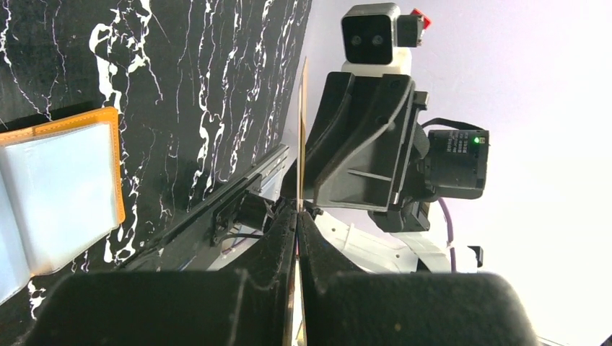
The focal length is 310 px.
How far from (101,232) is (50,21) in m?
0.14

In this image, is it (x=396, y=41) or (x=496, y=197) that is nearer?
(x=396, y=41)

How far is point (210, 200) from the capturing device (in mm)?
468

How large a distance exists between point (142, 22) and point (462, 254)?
1.522 feet

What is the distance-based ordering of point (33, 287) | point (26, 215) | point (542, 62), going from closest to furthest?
point (26, 215) → point (33, 287) → point (542, 62)

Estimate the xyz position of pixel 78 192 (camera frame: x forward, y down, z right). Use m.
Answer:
(0.206, 0.011, -0.148)

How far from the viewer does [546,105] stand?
63.6cm

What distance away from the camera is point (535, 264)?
74.1 cm

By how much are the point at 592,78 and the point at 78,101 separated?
83.1cm

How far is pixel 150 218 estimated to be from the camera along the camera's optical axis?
329 mm

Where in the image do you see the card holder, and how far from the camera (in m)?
[58,195], 0.193 m

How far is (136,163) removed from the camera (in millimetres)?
279

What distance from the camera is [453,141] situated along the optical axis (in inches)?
11.13

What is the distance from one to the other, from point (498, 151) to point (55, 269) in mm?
777

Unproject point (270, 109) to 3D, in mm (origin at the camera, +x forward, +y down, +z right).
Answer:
(606, -130, -57)

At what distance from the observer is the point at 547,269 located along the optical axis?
0.74 m

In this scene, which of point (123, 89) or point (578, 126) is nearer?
point (123, 89)

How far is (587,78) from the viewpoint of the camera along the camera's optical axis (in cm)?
60.3
